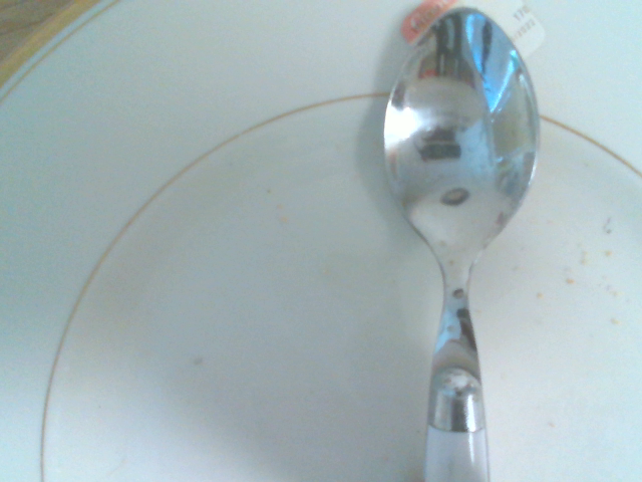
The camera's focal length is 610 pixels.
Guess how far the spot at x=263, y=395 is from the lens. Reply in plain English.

Somewhere near 15.6 cm.

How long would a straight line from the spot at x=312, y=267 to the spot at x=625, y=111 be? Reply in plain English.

It's about 8.5 cm.

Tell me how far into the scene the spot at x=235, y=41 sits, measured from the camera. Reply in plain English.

It's roughly 15.2 cm from the lens.

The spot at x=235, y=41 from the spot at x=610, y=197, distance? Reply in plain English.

Somewhere around 10.1 cm.

